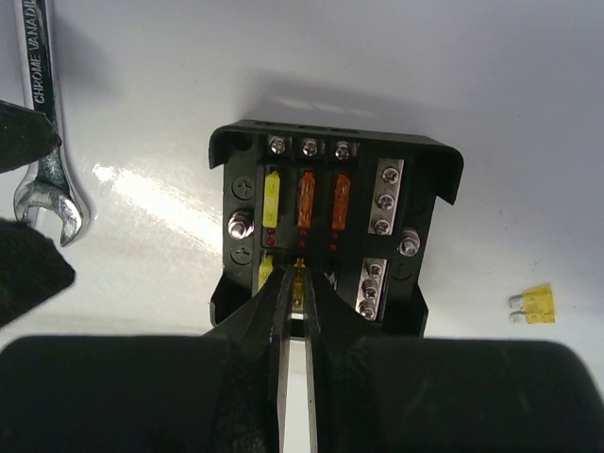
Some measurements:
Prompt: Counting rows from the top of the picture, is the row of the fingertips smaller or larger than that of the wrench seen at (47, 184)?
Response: The row number is larger for the fingertips.

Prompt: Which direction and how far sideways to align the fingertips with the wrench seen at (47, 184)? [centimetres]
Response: The TCP must translate sideways to align with the wrench seen at (47, 184), by 11.2 centimetres to the left.

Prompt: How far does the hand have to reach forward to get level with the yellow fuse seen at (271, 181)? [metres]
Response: Along the tool axis, the yellow fuse seen at (271, 181) sits beyond the tool tip by 0.019 metres.

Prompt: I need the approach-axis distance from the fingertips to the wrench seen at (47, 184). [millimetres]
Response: Projected onto the approach axis, the distance from the fingertips to the wrench seen at (47, 184) comes to 41 millimetres.

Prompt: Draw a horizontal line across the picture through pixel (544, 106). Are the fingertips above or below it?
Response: In the picture, the fingertips are below pixel (544, 106).

